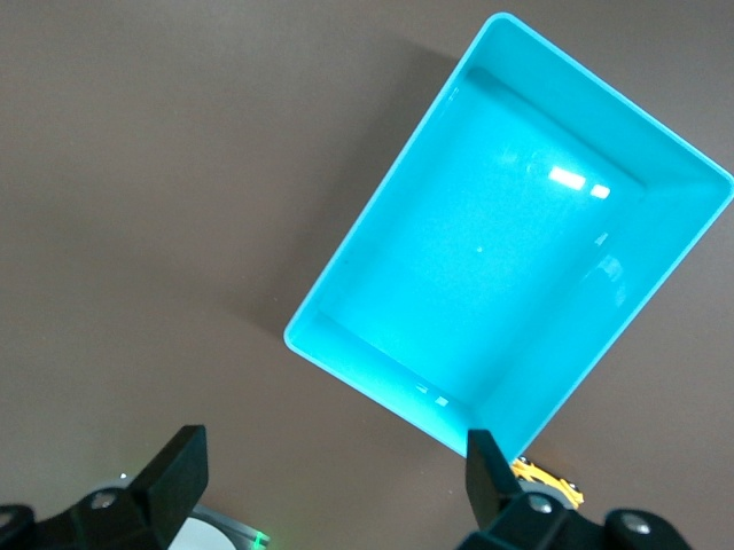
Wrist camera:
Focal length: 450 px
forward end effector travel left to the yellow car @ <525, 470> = 31.0 cm
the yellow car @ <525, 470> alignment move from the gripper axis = 19.0 cm to the right, 19.6 cm down
